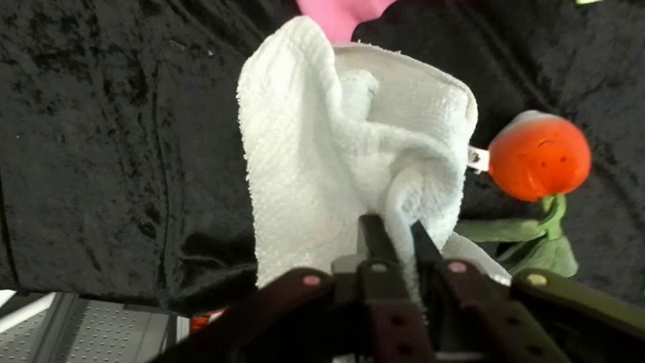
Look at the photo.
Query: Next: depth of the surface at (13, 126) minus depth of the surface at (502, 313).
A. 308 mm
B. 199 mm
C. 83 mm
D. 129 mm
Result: A.
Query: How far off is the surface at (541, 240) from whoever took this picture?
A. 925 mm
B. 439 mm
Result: B.
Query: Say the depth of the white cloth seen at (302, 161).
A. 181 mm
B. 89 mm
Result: A.
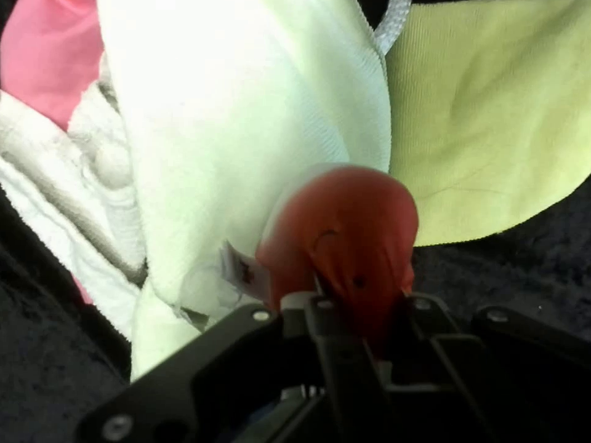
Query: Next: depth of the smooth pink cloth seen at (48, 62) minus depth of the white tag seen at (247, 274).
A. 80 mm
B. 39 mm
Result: A.
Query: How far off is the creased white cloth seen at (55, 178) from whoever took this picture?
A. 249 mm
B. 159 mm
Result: A.
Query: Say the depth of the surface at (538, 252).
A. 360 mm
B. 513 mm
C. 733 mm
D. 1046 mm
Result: A.
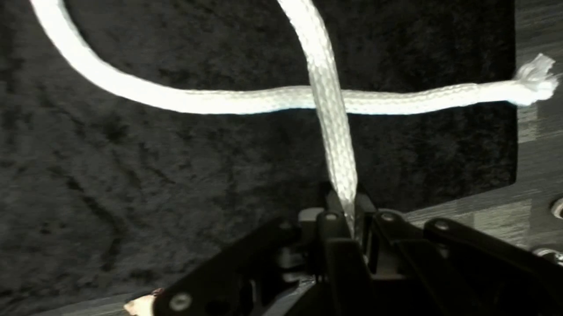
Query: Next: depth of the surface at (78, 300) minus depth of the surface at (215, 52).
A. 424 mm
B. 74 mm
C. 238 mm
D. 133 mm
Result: B.
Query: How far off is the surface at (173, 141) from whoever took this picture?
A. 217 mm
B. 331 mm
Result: A.
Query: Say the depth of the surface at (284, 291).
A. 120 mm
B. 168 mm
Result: A.
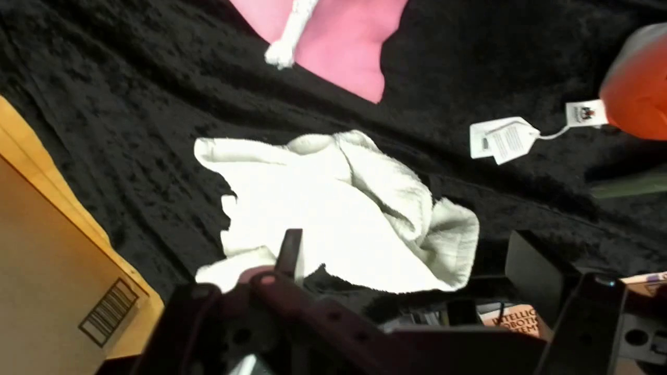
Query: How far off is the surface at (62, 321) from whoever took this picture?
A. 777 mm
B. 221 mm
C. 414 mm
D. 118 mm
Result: C.
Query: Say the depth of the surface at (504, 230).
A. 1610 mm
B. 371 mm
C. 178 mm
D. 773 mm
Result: B.
